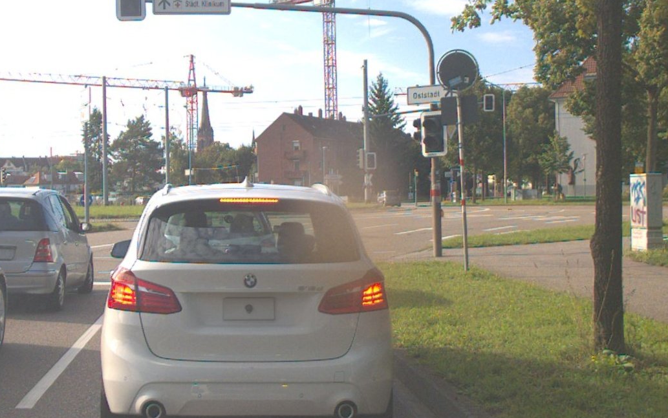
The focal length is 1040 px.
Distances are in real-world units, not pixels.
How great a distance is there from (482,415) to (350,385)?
1337 millimetres

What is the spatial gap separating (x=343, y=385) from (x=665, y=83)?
97.8ft

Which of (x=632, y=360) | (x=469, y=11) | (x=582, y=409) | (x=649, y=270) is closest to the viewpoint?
(x=582, y=409)

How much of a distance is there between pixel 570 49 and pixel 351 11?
11.0 metres

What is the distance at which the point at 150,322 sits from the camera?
577 centimetres

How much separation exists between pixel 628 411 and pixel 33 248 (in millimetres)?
8486

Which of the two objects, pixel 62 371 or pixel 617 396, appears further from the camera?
pixel 62 371

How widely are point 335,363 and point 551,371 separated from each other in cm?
276

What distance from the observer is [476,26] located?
984 centimetres

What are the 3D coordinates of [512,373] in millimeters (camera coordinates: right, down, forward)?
(1297, 1145, 7822)

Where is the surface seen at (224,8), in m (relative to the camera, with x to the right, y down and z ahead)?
(-2.47, -4.31, 23.32)

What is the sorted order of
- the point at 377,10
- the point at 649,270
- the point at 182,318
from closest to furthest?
the point at 182,318, the point at 649,270, the point at 377,10

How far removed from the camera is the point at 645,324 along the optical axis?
10319 millimetres

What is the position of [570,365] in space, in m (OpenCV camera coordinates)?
(1.78, 1.12, 8.12)

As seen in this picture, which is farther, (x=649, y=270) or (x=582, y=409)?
(x=649, y=270)

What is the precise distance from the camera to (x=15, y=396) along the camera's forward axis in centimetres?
780

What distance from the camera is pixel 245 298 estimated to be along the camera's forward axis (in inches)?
232

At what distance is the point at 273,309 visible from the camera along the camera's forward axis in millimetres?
5865

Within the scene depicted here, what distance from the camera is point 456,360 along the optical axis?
28.2 ft

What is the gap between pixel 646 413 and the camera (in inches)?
258

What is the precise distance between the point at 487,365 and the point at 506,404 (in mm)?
1445

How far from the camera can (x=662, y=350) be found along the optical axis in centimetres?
882
